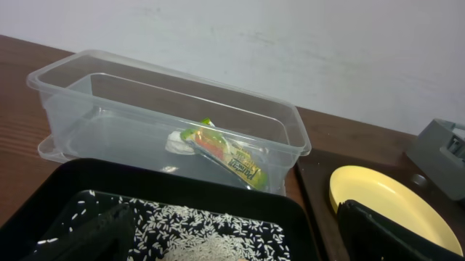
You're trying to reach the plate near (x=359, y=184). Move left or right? right
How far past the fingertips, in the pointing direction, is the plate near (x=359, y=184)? 0.252 metres
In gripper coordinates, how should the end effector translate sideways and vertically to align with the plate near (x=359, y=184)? right 0.216 metres; down 0.189 metres
